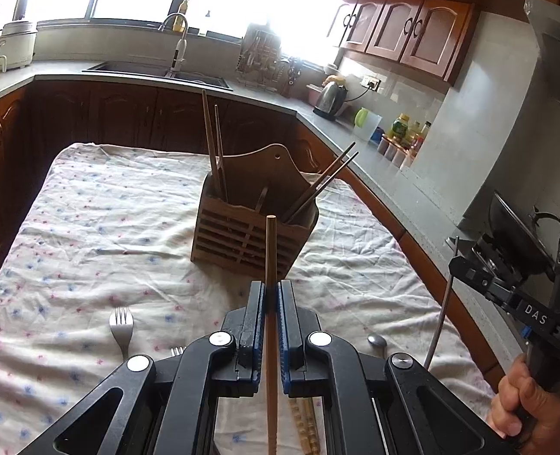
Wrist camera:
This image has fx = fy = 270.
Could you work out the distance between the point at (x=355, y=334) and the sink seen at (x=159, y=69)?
167.6cm
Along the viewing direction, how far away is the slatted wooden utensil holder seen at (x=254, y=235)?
34.5cm
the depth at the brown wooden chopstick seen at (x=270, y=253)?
13.5cm
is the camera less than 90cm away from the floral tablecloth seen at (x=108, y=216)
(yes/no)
yes
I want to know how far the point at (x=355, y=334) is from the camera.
37.7cm
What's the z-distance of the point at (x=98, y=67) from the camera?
100.8cm
